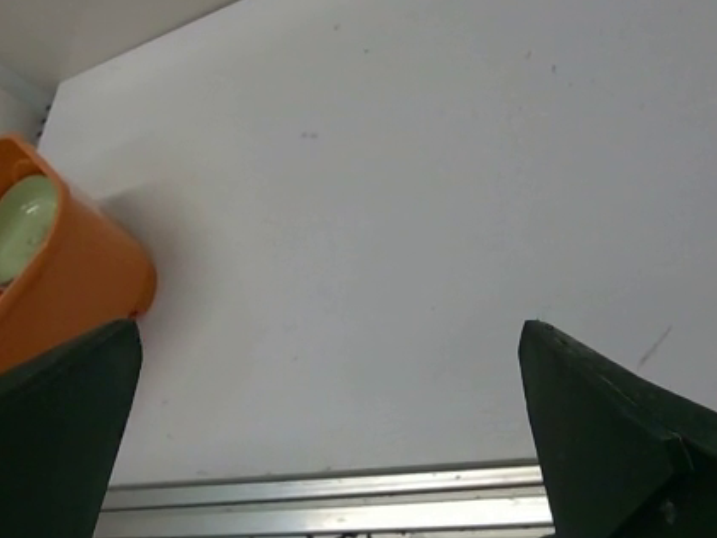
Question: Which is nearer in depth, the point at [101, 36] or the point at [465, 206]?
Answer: point at [465, 206]

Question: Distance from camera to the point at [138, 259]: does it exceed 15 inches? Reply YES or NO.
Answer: YES

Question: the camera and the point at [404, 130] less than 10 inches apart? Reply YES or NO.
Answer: NO

